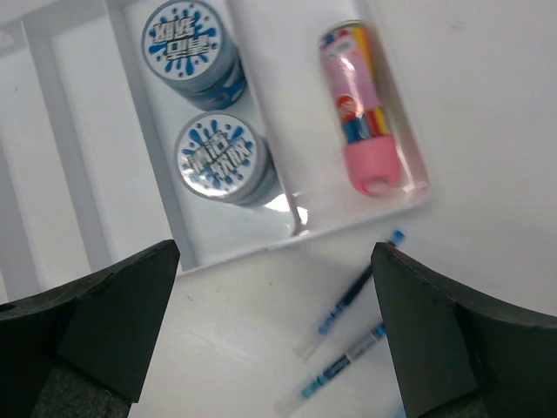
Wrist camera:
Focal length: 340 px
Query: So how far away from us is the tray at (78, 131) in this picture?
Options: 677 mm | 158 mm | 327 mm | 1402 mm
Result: 327 mm
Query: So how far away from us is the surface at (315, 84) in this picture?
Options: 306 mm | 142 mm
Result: 306 mm
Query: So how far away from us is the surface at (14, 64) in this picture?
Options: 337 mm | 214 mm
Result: 337 mm
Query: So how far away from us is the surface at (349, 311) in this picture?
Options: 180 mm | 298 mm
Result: 298 mm
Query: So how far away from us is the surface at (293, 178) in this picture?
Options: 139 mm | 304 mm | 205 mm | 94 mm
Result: 304 mm
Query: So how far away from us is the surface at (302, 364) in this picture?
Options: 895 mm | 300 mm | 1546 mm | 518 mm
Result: 300 mm
